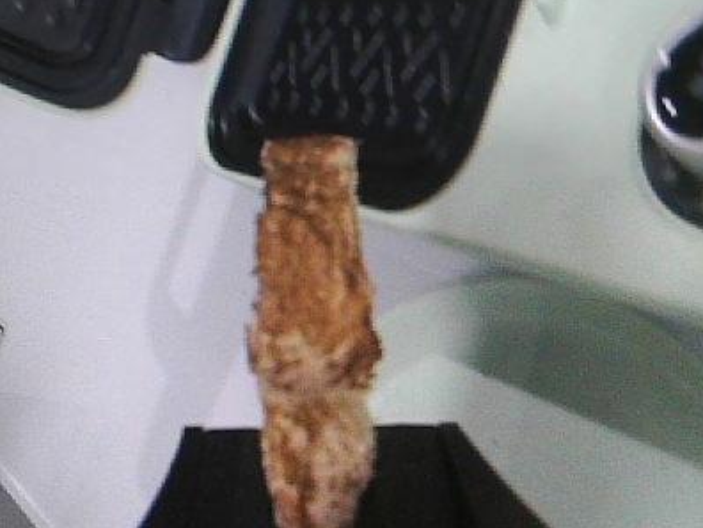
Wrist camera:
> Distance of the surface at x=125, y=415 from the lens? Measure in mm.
Approx. 430 millimetres.
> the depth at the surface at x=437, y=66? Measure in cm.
Approx. 26.4 centimetres.
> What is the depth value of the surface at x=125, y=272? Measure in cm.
Approx. 46.4 centimetres.
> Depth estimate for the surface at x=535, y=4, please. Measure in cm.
Approx. 23.8 centimetres.
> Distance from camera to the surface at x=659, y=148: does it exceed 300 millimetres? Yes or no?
No.
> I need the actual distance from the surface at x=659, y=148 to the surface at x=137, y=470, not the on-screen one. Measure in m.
Approx. 0.296 metres.
